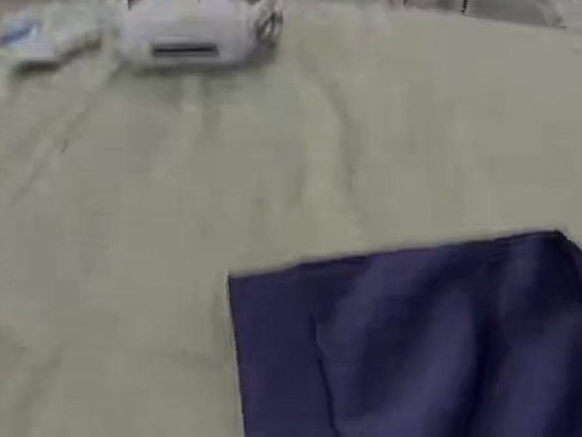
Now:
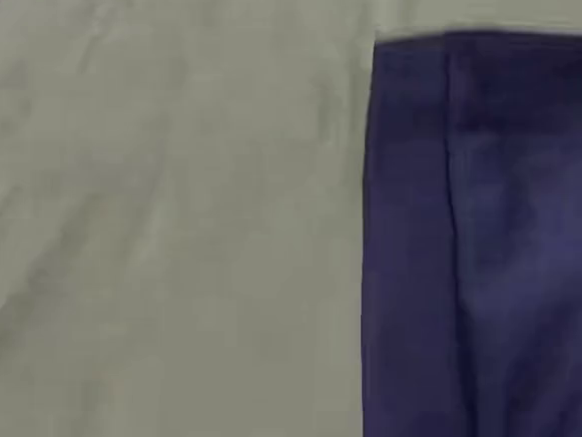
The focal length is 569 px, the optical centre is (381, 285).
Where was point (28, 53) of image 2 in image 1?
out of view
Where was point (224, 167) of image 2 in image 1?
[127, 343]
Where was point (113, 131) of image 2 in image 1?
[30, 284]
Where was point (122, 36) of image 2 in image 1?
[58, 175]
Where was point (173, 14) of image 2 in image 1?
[111, 158]
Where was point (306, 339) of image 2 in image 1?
out of view
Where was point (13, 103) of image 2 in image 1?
out of view
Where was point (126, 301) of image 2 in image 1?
out of view
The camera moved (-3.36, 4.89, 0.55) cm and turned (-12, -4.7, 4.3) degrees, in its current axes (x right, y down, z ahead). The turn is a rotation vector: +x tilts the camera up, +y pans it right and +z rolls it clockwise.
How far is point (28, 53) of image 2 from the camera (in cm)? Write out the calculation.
In image 1: out of view, so can't triangulate
Depth by eye ≈ 44.3 cm
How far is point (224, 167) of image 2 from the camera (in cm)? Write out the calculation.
In image 1: (127, 343)
Lens distortion: too large to triangulate
Depth by eye ≈ 34.1 cm
